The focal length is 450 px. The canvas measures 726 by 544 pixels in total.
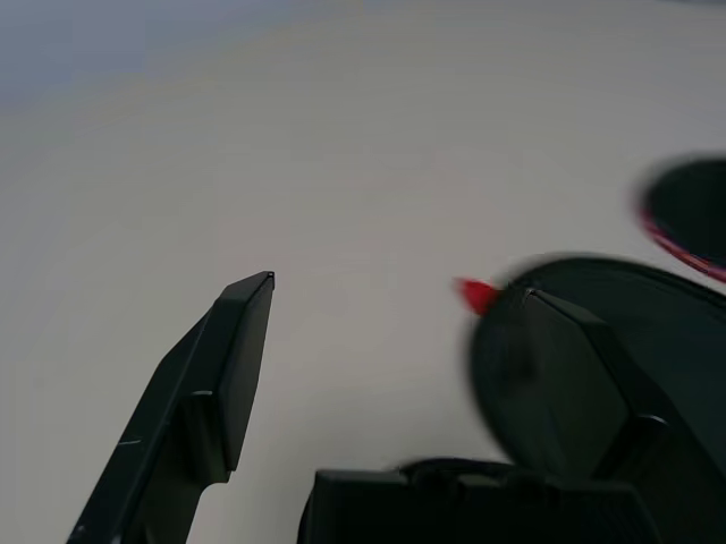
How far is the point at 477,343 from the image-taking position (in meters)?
0.272

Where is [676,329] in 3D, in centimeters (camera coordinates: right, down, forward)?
(18.6, 3.2, 26.3)

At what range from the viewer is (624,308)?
0.909 ft

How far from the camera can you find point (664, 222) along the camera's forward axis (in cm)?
30.8

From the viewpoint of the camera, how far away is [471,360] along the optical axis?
26.6 centimetres

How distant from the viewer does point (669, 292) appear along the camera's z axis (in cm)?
27.8

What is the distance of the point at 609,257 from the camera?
298 millimetres

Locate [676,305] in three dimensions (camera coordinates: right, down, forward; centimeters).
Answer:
(19.2, 1.9, 27.2)

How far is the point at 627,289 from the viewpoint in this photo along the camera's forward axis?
0.284 meters

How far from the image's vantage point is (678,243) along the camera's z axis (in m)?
0.296

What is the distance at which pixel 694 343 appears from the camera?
0.838ft
